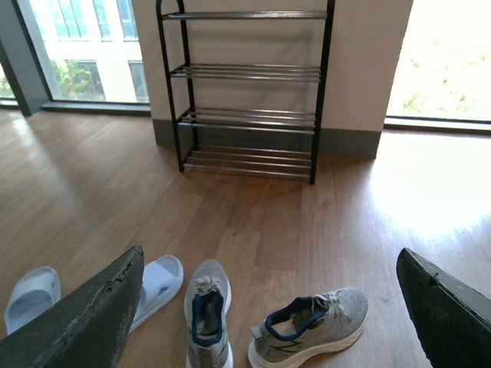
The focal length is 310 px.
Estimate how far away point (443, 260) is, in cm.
78.5
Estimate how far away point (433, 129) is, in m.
1.526
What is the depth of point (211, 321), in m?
0.538
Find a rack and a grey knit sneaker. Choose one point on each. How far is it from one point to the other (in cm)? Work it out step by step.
Rack: at (263, 161), depth ≈ 126.6 cm
Grey knit sneaker: at (319, 323), depth ≈ 55.3 cm
Difference in the image plane ≈ 36.2 cm
Depth difference = 126.6 − 55.3 = 71.3 cm
Distance = √(difference in the image plane² + depth difference²) = √(36.2² + 71.3²) = 80.0 cm
